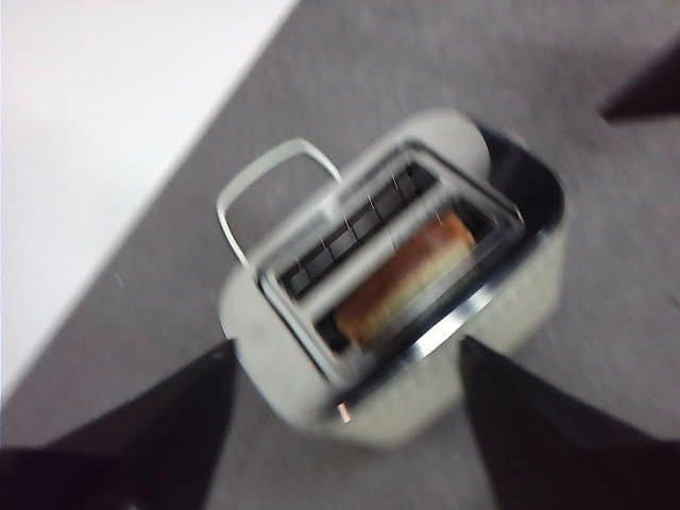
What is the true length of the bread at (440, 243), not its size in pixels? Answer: About 110 millimeters
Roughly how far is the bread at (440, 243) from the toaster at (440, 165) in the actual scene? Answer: About 65 millimeters
